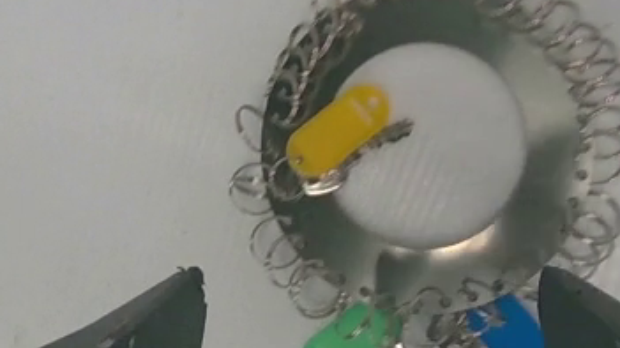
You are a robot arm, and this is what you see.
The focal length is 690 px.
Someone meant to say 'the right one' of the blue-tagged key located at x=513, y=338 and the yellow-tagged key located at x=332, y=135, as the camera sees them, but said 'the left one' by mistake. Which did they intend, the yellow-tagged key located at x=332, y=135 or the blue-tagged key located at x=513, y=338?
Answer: The blue-tagged key
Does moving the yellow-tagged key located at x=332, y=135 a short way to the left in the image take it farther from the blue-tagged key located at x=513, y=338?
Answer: Yes
